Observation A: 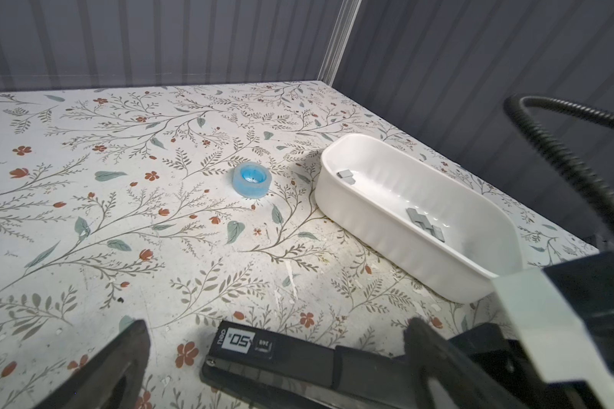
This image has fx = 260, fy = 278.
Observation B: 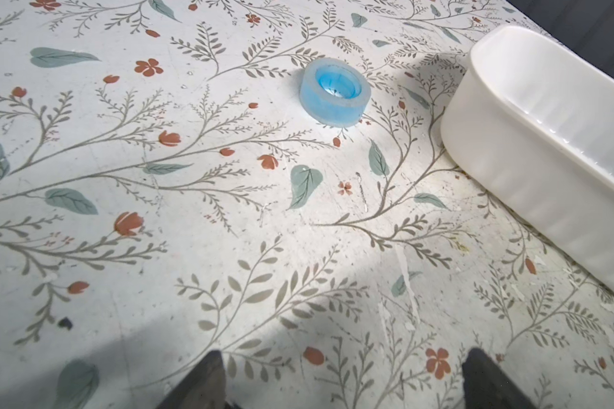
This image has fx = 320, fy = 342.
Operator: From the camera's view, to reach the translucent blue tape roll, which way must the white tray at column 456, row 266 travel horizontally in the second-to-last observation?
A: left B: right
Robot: A
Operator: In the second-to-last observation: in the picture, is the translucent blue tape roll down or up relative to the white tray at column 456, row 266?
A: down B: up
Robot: B
